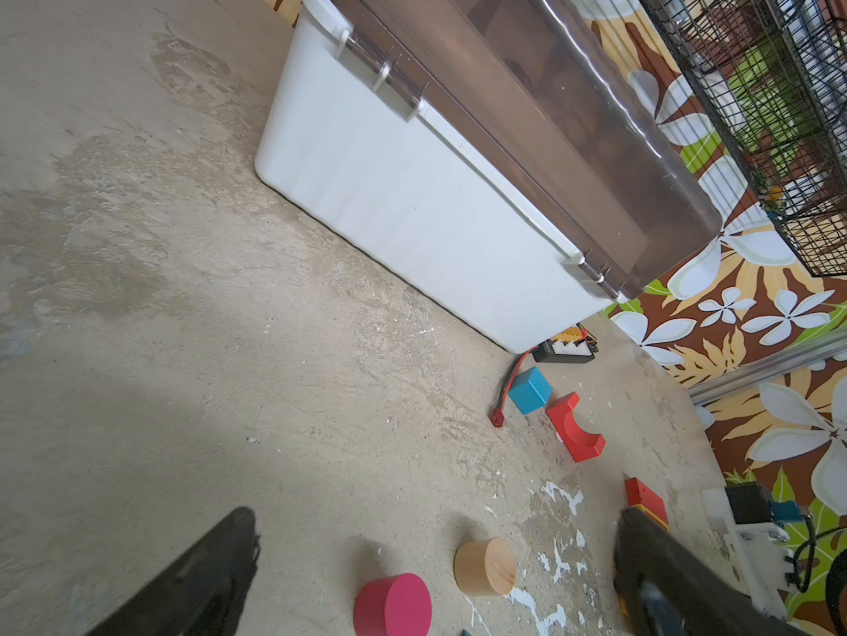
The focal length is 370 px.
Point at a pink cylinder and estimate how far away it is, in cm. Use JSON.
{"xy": [393, 611], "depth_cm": 17.9}
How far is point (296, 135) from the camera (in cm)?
25.5
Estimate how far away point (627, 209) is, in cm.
27.4
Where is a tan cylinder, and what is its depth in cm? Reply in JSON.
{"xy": [483, 565], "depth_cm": 22.8}
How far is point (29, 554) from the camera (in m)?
0.134
